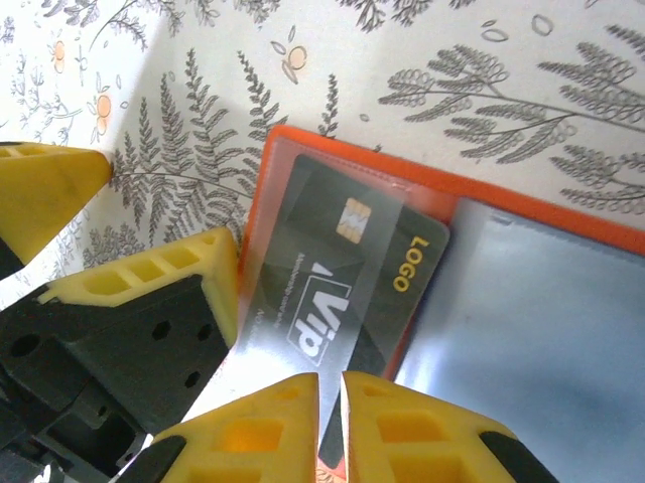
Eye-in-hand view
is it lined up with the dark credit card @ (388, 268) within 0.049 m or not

Yes

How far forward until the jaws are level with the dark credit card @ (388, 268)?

Approx. 0.031 m

